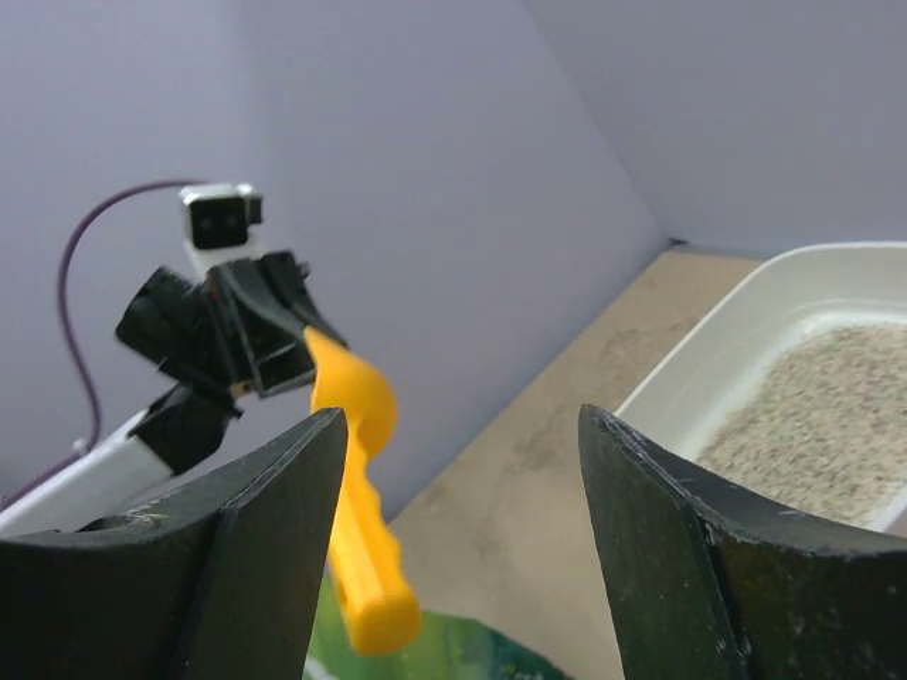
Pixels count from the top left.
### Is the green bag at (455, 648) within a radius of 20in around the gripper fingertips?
Yep.

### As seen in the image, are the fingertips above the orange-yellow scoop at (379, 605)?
Yep.

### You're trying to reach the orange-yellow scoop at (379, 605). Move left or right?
Confirmed: left.

